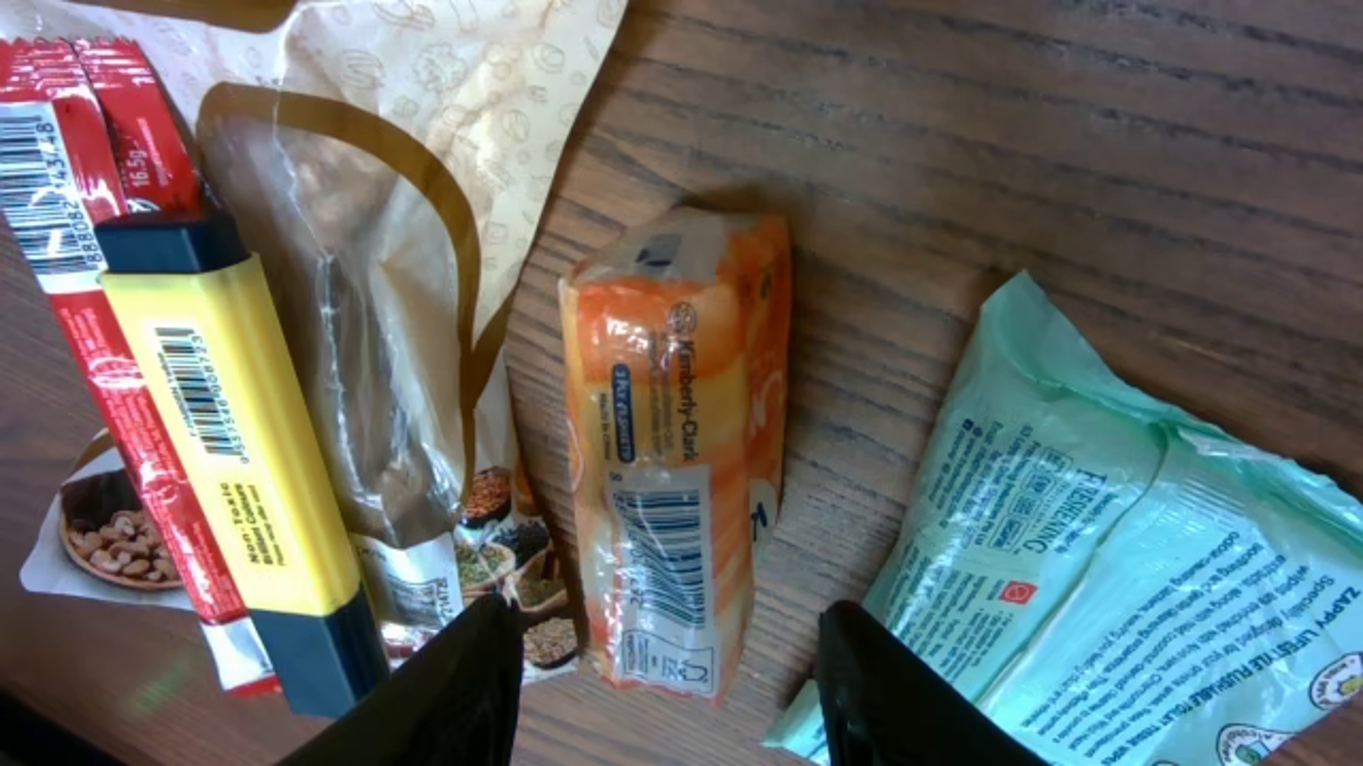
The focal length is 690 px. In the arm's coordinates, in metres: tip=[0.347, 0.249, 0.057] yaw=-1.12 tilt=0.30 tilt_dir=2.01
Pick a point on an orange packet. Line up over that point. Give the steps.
Orange packet: at (671, 447)
Spot straight below the gripper: (697, 580)
Offset right in the picture ≈ -0.004 m
Offset up in the picture ≈ 0.022 m
Picture right, in the arm's axes = (cos(yaw), sin(yaw)) = (cos(-1.12), sin(-1.12)) = (0.436, -0.900)
Picture up, in the arm's axes = (-sin(yaw), cos(yaw)) = (0.900, 0.436)
Move = offset right · picture right + offset up · picture up = -0.004 · (0.436, -0.900) + 0.022 · (0.900, 0.436) = (0.018, 0.013) m
Target = tip + move = (0.347, 0.249) + (0.018, 0.013) = (0.365, 0.262) m
Distance to move = √(0.018² + 0.013²) = 0.022 m
Lined up to begin with (within 0.02 m)? 0.022 ≥ 0.02, so no
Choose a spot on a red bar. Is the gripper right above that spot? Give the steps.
Red bar: at (128, 96)
Spot straight below the gripper: (697, 580)
Offset right in the picture ≈ -0.107 m
Offset up in the picture ≈ 0.066 m
Picture right, in the arm's axes = (cos(yaw), sin(yaw)) = (cos(-1.12), sin(-1.12)) = (0.436, -0.900)
Picture up, in the arm's axes = (-sin(yaw), cos(yaw)) = (0.900, 0.436)
Move = offset right · picture right + offset up · picture up = -0.107 · (0.436, -0.900) + 0.066 · (0.900, 0.436) = (0.013, 0.125) m
Target = tip + move = (0.347, 0.249) + (0.013, 0.125) = (0.360, 0.374) m
Distance to move = √(0.013² + 0.125²) = 0.126 m
Lined up (within 0.02 m)? 0.126 ≥ 0.02, so no
